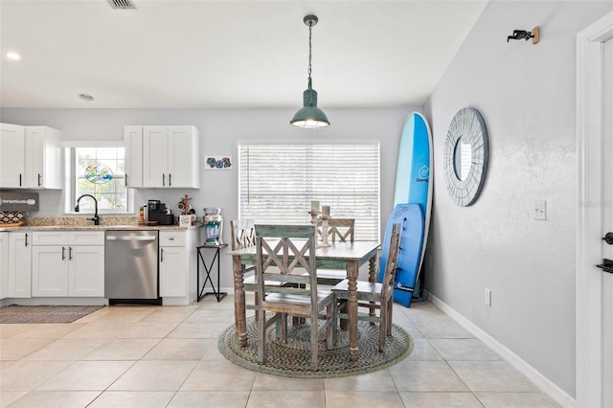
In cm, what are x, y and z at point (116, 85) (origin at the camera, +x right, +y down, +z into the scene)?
(-231, -144, 427)

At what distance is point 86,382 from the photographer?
2.38 m

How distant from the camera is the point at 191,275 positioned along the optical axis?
4480mm

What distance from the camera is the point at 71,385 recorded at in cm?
234

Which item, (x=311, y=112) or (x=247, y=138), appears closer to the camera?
(x=311, y=112)

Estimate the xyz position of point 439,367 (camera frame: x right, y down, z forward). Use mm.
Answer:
(974, 1199, 2574)

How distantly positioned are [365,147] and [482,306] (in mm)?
2586

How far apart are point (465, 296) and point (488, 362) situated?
857 mm

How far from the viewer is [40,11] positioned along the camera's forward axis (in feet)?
10.0

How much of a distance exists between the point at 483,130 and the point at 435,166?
4.32 feet

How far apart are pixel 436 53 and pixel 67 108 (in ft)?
15.8

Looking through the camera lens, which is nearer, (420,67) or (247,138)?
(420,67)

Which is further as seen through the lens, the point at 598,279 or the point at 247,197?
the point at 247,197

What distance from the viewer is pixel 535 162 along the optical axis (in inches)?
93.0

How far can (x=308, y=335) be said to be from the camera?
3.19m

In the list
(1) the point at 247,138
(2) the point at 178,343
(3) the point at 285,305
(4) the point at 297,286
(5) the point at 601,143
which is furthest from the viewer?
(1) the point at 247,138

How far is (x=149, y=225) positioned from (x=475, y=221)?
152 inches

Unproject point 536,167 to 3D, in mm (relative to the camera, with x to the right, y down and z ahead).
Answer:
(1547, -248, 2355)

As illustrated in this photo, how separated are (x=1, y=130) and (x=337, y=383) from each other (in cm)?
500

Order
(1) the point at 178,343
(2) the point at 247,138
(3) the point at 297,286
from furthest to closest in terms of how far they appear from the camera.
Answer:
(2) the point at 247,138 → (3) the point at 297,286 → (1) the point at 178,343

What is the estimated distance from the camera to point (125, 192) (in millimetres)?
4914

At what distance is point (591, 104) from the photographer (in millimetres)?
1896

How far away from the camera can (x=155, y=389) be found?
228 cm
